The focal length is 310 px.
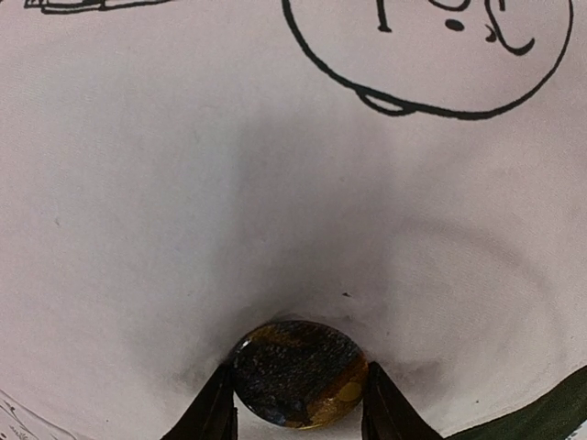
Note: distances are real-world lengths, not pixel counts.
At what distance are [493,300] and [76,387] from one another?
16.9cm

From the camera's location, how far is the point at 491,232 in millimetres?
81

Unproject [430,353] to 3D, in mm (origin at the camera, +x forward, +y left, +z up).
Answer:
(91, -45, -45)

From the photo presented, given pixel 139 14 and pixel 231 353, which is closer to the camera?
pixel 139 14

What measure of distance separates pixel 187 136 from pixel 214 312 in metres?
0.051

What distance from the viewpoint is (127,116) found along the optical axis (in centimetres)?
7.6

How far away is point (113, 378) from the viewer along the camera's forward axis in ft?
0.320

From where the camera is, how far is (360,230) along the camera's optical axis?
81 mm

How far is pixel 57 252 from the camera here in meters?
0.086

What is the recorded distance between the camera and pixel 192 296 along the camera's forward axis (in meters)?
0.087

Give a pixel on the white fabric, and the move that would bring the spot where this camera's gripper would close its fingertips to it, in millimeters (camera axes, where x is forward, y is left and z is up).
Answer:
[183,182], offset (-14, 31, 62)

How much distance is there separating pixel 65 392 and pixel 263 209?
131 mm

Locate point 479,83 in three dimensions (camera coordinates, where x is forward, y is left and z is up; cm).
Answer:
(7.1, -5.1, 3.7)

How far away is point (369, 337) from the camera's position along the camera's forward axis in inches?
3.51

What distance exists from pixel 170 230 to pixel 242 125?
0.035 m

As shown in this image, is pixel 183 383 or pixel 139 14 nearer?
pixel 139 14

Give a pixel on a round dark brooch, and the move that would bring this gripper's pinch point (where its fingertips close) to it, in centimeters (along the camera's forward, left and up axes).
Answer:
(298, 371), offset (-0.5, 0.0, 0.6)

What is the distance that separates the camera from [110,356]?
0.311 ft
